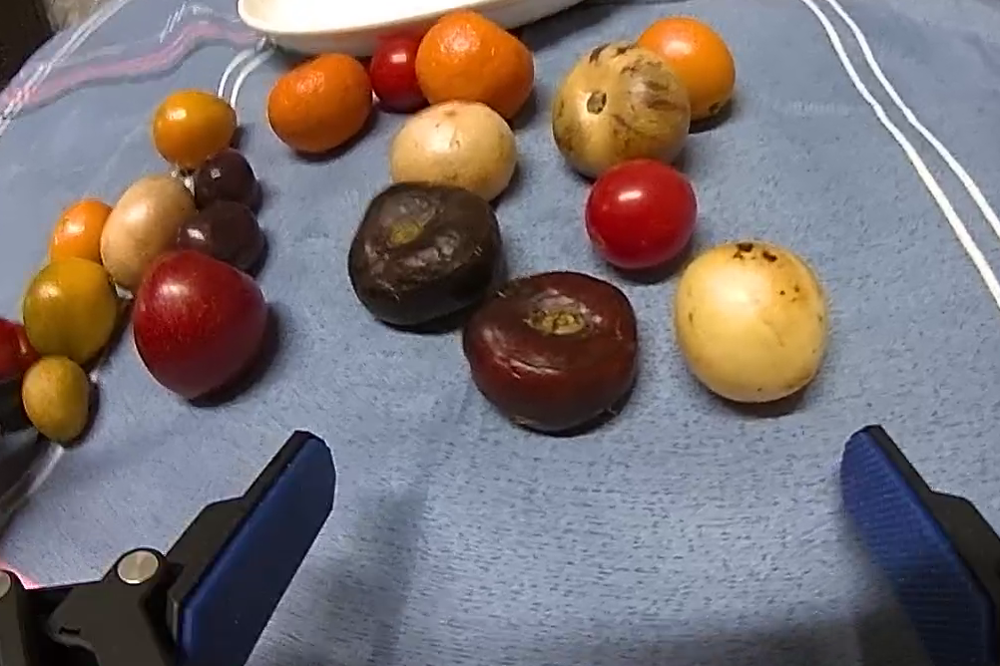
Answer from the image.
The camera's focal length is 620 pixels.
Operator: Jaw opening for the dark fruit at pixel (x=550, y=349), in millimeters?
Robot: I'd put it at 40 mm.
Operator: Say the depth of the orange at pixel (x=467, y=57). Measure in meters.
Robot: Depth: 0.205 m.
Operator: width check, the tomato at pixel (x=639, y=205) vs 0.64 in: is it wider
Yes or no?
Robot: Yes
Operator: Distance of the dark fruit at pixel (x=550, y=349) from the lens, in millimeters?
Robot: About 136 mm.
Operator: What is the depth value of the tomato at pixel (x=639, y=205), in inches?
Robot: Its depth is about 6.3 in.
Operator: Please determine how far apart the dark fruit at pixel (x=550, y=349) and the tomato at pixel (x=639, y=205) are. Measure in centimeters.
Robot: Just about 4.7 cm.
